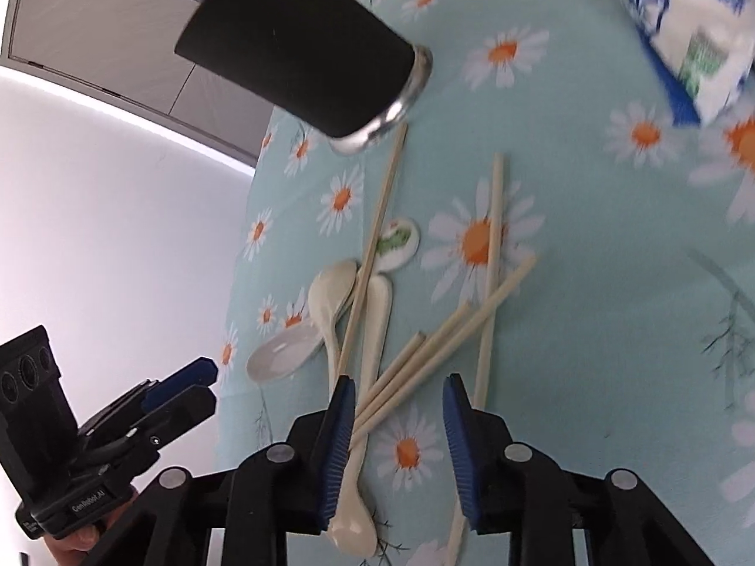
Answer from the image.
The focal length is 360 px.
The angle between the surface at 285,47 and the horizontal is 89°.
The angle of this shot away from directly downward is 50°.
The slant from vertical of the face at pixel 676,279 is 90°.
